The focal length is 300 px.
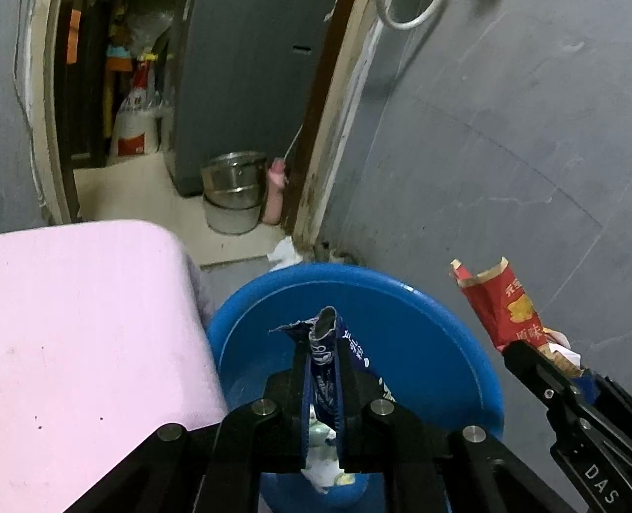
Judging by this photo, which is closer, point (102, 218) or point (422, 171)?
point (422, 171)

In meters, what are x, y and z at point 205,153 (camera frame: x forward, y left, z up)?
(0.978, 0.393, 0.370)

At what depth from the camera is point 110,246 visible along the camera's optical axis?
0.561 feet

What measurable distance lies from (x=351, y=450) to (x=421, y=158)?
2.316 ft

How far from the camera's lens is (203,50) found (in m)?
0.726

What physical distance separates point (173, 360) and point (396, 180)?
0.722 metres

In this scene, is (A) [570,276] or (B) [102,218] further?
(B) [102,218]

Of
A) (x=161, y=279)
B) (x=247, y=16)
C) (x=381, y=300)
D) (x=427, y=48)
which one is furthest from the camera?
(x=247, y=16)

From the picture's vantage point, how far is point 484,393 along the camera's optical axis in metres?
0.231

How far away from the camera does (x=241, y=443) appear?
0.058m

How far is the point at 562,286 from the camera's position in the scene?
0.397 metres

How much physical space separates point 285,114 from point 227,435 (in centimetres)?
112.4

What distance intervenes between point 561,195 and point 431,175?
31.3 centimetres

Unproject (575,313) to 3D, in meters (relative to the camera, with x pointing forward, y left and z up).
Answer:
(0.372, -0.451, -0.092)

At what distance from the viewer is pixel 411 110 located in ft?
2.155

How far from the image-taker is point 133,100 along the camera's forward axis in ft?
3.625

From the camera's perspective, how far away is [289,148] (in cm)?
110.4

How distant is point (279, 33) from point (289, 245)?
733mm

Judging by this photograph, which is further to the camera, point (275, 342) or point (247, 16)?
point (247, 16)

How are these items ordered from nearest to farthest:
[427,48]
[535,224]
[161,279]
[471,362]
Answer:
[161,279] < [471,362] < [535,224] < [427,48]

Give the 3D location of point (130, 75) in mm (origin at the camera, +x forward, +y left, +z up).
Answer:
(1061, 895, 894)

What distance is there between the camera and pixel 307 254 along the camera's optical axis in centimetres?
99.3

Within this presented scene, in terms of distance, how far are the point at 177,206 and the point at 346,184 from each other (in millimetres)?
625
